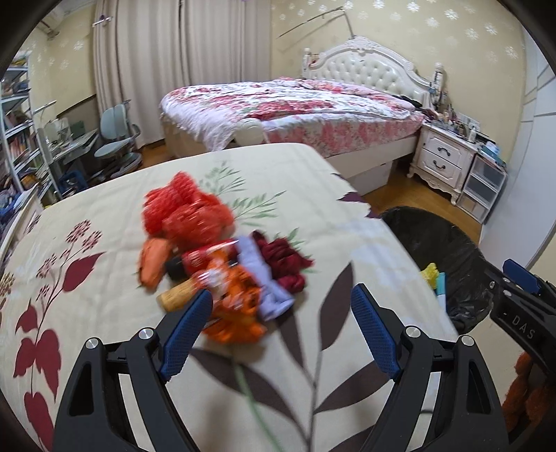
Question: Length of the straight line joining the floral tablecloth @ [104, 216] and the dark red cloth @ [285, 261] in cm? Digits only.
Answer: 29.7

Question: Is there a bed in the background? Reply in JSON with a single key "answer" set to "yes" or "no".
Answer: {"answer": "yes"}

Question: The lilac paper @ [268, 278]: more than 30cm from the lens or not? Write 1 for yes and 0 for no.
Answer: 0

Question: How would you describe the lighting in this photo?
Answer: Bright and fairly even

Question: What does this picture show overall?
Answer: A bedroom seen from behind black gripper fingers, with a pile of crumpled colourful items on a patterned surface beside a round black container.

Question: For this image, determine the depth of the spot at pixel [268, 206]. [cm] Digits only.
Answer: 26.0

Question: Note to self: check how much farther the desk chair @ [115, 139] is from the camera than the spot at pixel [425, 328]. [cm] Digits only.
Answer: 152.2

